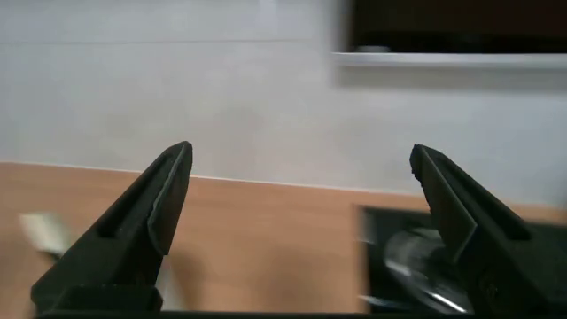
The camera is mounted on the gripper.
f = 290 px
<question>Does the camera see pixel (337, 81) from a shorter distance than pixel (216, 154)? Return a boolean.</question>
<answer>true</answer>
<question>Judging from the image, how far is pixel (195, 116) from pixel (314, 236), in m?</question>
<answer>The real-world distance between pixel (195, 116) and pixel (314, 236) is approximately 0.440 m.</answer>
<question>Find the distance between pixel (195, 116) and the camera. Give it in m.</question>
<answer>Relative to the camera, pixel (195, 116) sits at a depth of 0.777 m.</answer>
